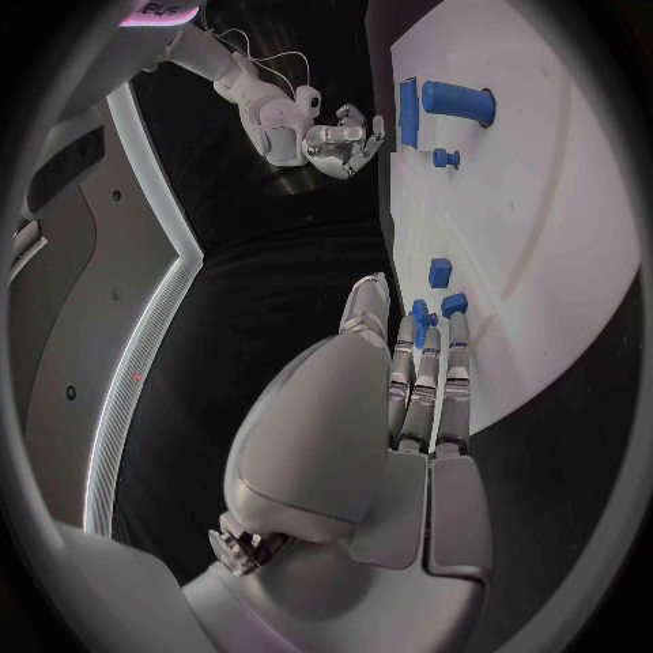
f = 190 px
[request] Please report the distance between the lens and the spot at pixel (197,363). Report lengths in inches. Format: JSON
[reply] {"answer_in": 34.4}
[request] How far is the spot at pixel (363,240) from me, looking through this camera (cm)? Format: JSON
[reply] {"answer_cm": 106.4}
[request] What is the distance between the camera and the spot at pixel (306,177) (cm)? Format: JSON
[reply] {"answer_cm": 105.6}
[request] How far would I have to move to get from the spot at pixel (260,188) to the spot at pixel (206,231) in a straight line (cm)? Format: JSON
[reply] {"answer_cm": 63.4}
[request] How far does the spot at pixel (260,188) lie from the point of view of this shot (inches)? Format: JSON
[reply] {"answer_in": 43.2}
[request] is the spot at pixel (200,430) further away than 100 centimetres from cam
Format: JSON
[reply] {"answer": false}
